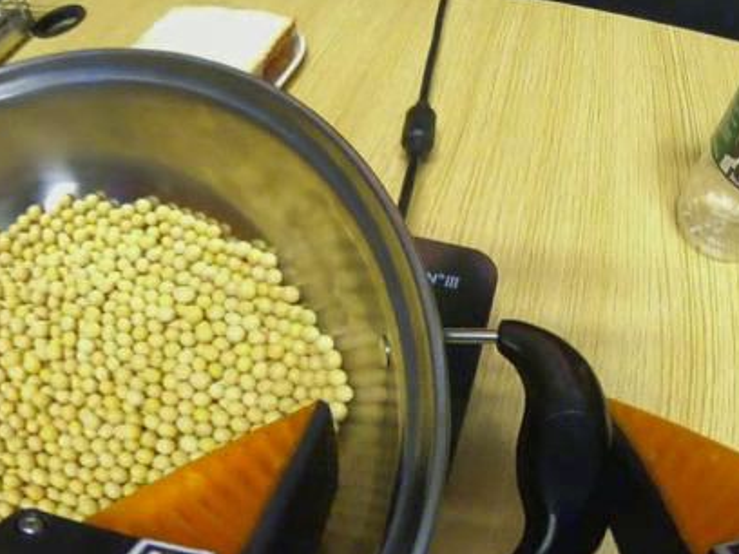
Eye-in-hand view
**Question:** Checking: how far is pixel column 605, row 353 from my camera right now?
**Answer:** 0.253 m

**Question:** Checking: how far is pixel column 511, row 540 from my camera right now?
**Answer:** 0.211 m

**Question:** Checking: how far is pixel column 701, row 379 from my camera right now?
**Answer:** 0.240 m

